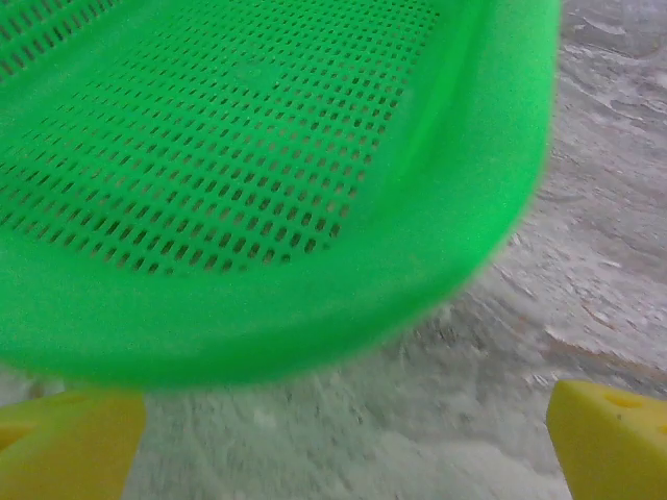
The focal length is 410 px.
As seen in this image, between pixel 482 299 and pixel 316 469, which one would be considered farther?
pixel 482 299

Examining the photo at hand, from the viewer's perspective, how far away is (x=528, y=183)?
0.066 metres

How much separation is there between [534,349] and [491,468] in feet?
0.153

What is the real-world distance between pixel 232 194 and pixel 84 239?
6.3 cm

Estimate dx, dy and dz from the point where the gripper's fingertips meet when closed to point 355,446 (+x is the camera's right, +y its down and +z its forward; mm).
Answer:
(4, 28, 38)

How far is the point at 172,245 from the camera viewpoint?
0.552 ft

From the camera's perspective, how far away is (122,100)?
0.218 meters

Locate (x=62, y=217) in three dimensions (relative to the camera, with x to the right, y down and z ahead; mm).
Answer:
(-117, -14, 172)

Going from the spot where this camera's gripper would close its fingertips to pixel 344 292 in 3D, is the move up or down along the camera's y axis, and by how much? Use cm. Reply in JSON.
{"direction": "up", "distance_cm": 2.9}

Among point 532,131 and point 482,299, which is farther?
point 482,299

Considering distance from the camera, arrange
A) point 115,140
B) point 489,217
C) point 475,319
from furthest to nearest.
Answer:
point 115,140 → point 475,319 → point 489,217

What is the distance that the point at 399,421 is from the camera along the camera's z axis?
0.136 meters

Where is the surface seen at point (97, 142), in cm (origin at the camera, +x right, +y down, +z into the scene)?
(-11.8, -5.3, 19.9)

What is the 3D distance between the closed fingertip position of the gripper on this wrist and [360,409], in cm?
4.9

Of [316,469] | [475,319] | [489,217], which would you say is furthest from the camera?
[475,319]

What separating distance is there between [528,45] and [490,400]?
11.1 centimetres

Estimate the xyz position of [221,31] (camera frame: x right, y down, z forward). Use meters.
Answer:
(-0.076, -0.141, 0.261)

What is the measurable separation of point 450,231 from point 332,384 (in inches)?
3.83

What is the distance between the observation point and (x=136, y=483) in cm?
12.3

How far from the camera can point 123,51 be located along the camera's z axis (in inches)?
9.54

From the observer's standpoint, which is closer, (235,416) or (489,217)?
(489,217)

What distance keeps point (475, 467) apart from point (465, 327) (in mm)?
48

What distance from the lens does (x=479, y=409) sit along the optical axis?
0.139 meters

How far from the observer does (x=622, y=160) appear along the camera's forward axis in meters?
0.214

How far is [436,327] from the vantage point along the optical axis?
0.511ft

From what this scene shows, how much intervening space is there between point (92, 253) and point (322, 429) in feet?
0.373

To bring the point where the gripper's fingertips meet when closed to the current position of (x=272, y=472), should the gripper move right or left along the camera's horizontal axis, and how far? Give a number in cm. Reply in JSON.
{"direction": "left", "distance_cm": 2.2}
